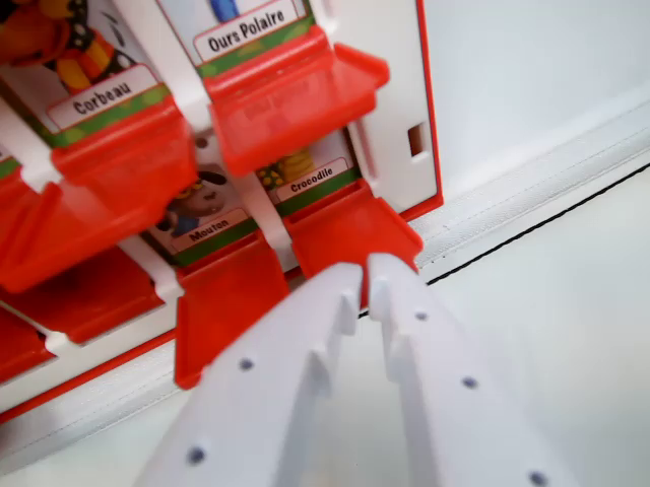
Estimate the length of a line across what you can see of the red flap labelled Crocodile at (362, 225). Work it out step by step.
Real size ≈ 3.2 cm
Edges: (288, 231), (407, 223)
Size in pixels = √((407 − 288)² + (231 − 223)²) = 119 px
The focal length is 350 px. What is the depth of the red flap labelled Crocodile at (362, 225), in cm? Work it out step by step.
Distance = focal length × real size ÷ size in pixels = 350 × 3.2 ÷ 119 = 9.4 cm
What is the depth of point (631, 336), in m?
0.130
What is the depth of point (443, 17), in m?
0.091
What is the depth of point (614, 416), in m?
0.129
